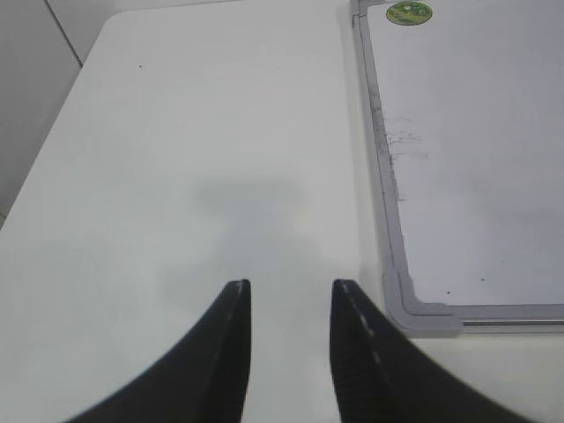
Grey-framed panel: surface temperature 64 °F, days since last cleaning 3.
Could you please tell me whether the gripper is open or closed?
It is open.
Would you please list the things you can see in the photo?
I can see two dark gripper fingers, a white tabletop, and a grey-framed panel with a small green and yellow sticker on it.
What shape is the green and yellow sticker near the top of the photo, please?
The sticker is oval.
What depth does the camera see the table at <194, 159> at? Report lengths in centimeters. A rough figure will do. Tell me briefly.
44 centimeters from the camera.
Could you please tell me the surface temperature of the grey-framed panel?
The surface temperature of the grey-framed panel is 64 °F.
